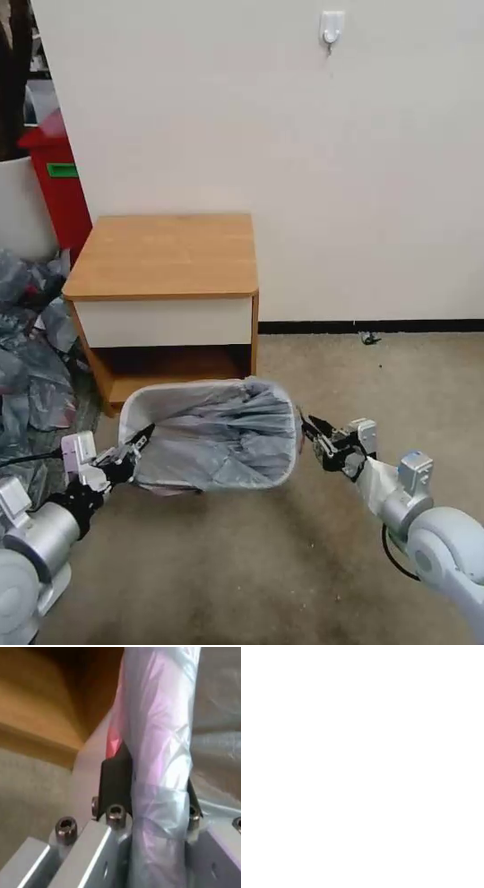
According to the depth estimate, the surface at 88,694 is fifty-eight centimetres from the camera.
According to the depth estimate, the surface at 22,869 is eight centimetres from the camera.
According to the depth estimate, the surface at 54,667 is fifty-nine centimetres from the camera.
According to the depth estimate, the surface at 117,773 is twelve centimetres from the camera.
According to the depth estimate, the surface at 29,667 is fifty-four centimetres from the camera.
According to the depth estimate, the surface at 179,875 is ten centimetres from the camera.
